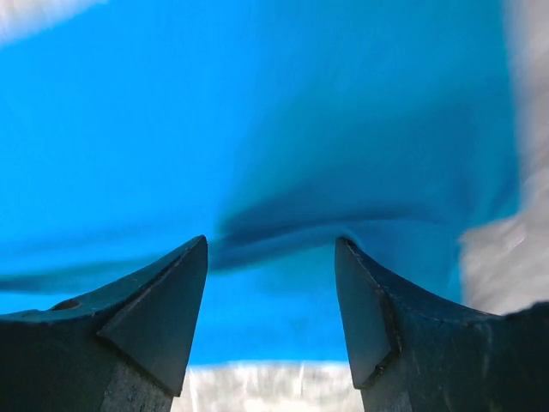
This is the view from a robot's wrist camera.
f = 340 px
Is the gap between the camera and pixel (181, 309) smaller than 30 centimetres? Yes.
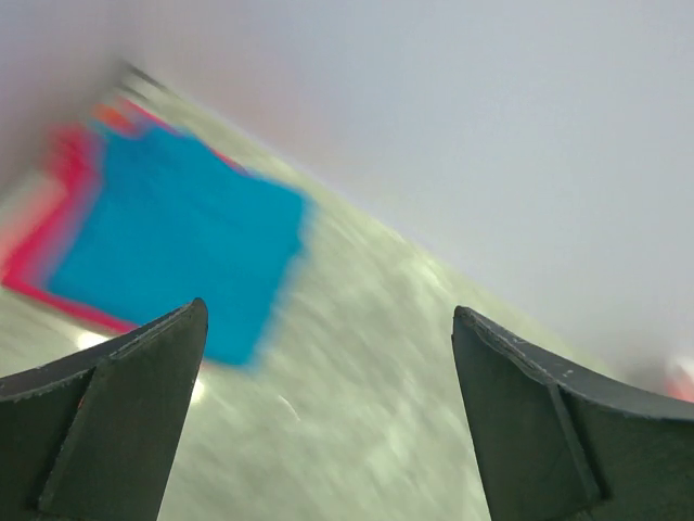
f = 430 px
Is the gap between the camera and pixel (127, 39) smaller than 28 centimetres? No.
